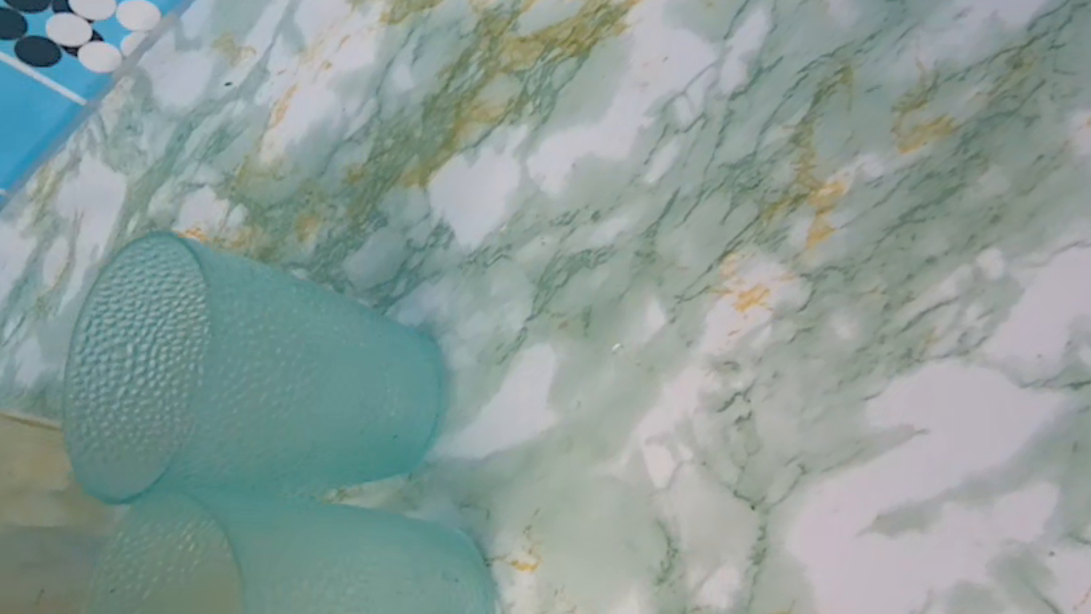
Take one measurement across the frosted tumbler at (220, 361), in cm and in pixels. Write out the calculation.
Physical size ≈ 12.7 cm
Opposite edges: (66, 371), (437, 348)
Apparent size = √((437 − 66)² + (371 − 348)²) = 372 px
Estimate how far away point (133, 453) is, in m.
0.27
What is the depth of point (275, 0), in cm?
46.8
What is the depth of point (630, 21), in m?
0.34
